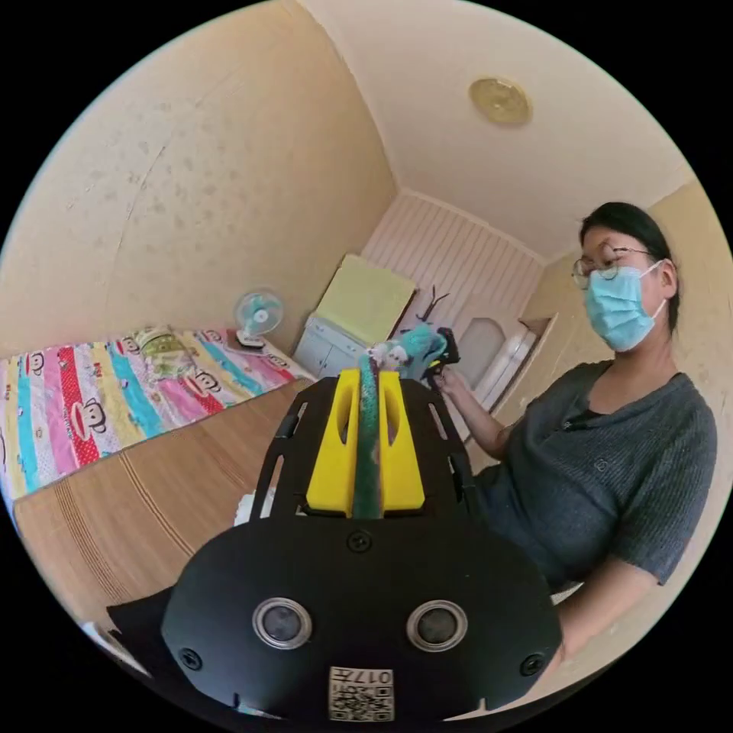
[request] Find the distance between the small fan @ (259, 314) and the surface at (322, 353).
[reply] about 1.25 m
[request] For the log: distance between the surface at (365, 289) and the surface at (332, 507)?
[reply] about 2.81 m
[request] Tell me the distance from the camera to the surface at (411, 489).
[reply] about 0.06 m
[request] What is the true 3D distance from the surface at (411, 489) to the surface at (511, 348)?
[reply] about 3.10 m
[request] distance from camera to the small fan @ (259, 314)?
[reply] about 1.58 m
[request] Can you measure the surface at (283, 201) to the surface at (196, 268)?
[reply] about 0.90 m
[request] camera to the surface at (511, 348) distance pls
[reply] about 2.51 m
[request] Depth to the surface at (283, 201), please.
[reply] about 1.36 m
